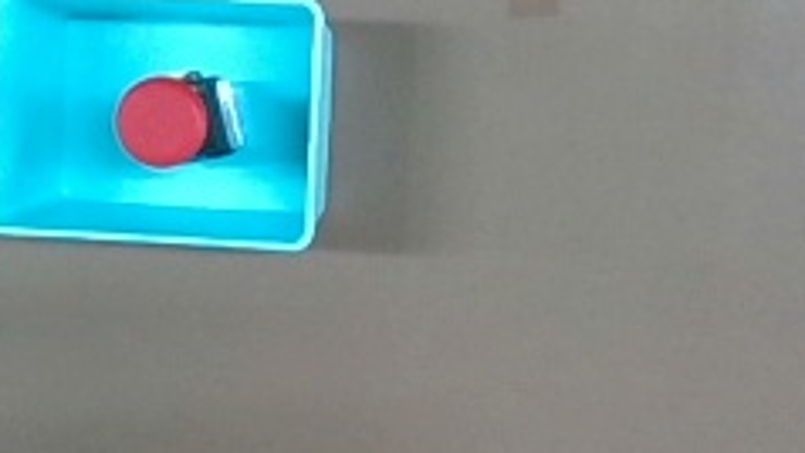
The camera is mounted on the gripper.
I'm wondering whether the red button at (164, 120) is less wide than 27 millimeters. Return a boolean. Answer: False
